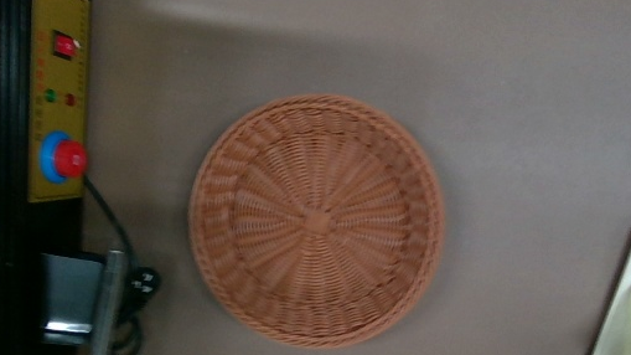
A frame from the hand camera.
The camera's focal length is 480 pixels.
Operator: Ignore everything else; how wide is the round reddish-brown woven wicker basket? In meters, please.
Robot: I'd put it at 0.290 m.
Operator: What's the depth to the round reddish-brown woven wicker basket? In meters, please.
Robot: I'd say 0.584 m.
